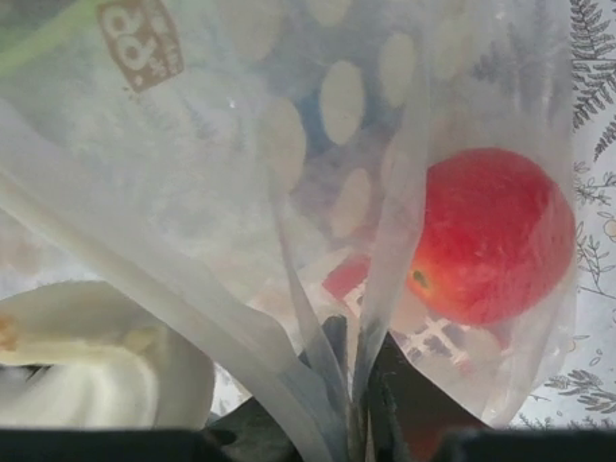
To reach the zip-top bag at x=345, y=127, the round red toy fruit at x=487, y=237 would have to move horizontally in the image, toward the left.
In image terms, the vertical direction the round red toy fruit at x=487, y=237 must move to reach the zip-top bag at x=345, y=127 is up.
